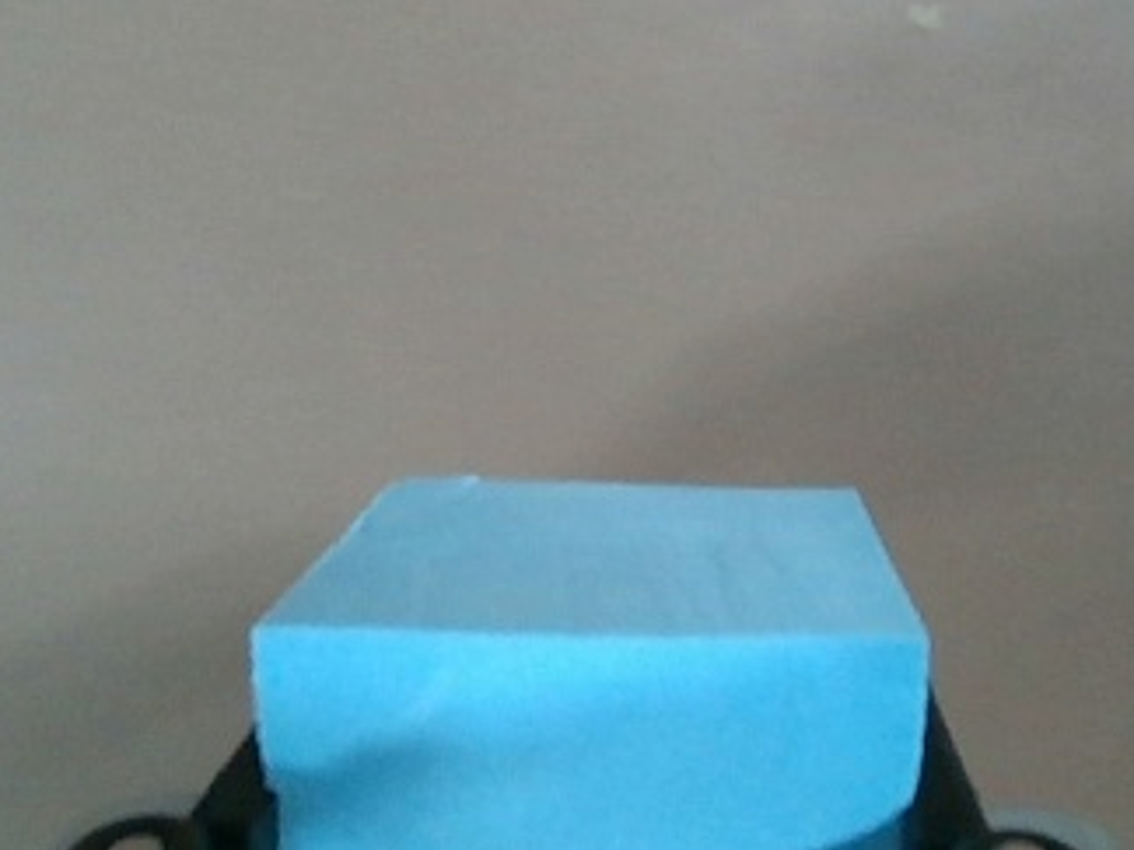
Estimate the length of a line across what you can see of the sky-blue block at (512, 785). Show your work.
Physical size ≈ 6.1 cm
Edges: (274, 785), (911, 785)
Size in pixels = 911 − 274 = 637 px
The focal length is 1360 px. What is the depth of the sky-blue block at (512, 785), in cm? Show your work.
Distance from the camera = focal length × physical size / size in pixels = 1360 × 6.1 / 637 = 13.0 cm
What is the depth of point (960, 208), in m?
0.323
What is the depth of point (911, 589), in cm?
32.4
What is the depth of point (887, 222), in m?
0.320
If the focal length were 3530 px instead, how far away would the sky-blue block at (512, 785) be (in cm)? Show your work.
Distance from the camera = focal length × physical size / size in pixels = 3530 × 6.1 / 637 = 33.8 cm
